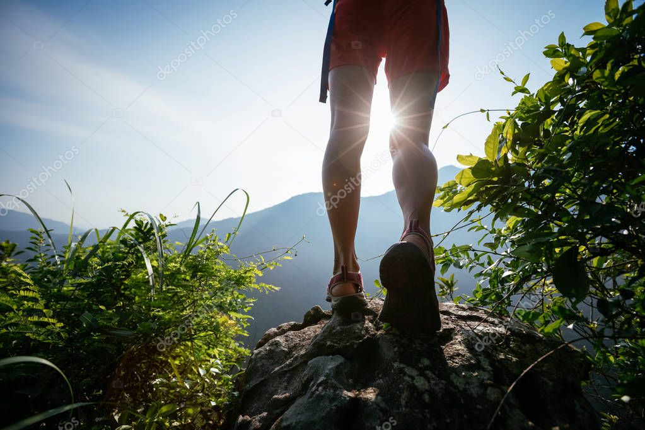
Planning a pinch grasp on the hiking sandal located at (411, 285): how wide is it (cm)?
About 9.6 centimeters.
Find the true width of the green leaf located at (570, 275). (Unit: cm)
About 4.8 centimeters across.
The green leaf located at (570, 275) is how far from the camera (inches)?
I'd estimate 18.8 inches.
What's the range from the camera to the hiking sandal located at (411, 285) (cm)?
It's about 61.6 centimeters away.
